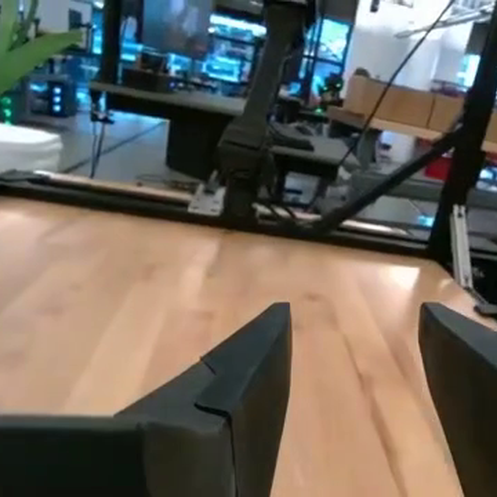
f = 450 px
To be level with the broad green leaf located at <15, 64>, the gripper must still advance 25.0 cm.
Seen from the wrist camera, the broad green leaf located at <15, 64> sits off the gripper axis vertically, at 7.4 cm up.
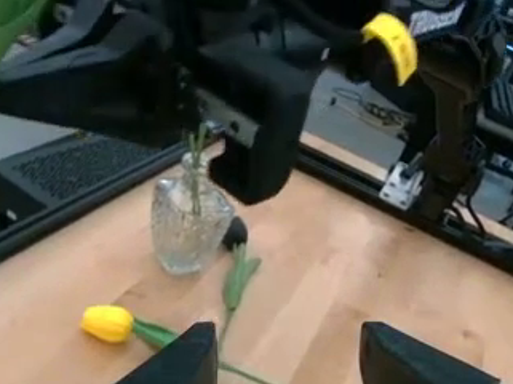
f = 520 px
To be level with the yellow tulip, the gripper must still advance 31.7 cm.
